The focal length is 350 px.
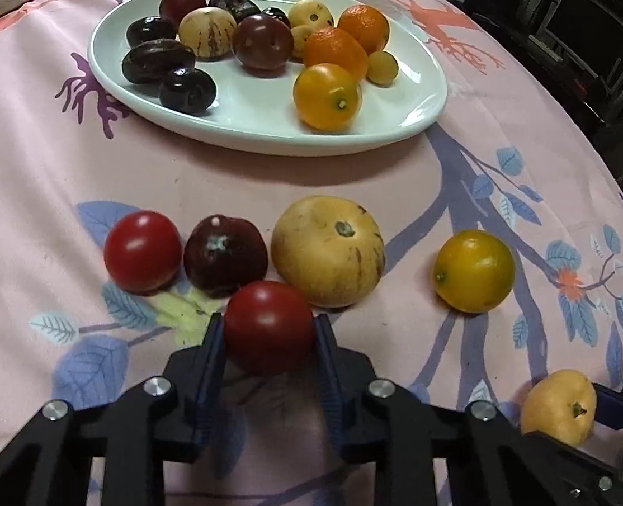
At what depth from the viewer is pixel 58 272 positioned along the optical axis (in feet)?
0.390

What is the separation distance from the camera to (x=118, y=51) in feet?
0.575

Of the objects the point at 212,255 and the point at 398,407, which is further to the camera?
the point at 212,255

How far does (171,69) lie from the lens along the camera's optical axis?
0.157 meters

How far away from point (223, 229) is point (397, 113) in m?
0.155

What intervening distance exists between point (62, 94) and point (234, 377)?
0.695ft

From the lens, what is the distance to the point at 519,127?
266mm

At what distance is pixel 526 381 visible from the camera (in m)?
0.147

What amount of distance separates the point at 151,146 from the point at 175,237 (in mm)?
70

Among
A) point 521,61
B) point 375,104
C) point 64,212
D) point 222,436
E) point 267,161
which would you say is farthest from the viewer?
point 521,61

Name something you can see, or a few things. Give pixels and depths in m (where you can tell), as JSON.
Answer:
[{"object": "dark plum", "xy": [225, 256], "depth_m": 0.117}, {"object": "striped yellow melon", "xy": [327, 251], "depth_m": 0.122}, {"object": "yellow-green citrus", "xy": [473, 270], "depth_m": 0.136}, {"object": "red tomato", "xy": [268, 325], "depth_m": 0.105}, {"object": "white oval plate", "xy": [402, 116]}]

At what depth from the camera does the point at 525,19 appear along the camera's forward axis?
0.887 meters

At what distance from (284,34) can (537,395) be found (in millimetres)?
250

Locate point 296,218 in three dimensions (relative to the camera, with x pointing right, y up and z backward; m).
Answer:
(-0.006, 0.013, -0.128)

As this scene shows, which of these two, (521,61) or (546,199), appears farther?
(521,61)

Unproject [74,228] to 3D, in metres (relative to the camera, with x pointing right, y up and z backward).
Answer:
(-0.107, 0.010, -0.129)

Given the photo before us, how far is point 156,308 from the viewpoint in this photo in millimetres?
124

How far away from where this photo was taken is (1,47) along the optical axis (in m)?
0.188
